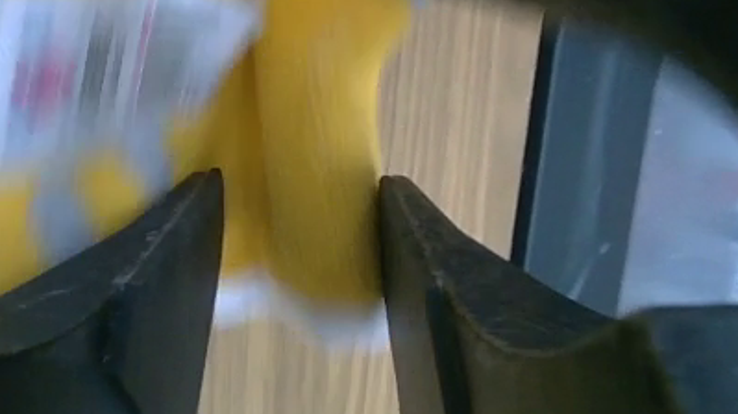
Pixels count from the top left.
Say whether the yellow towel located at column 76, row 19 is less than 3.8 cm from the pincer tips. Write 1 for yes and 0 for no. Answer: 0
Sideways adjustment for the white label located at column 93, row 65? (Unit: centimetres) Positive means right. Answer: -3.1
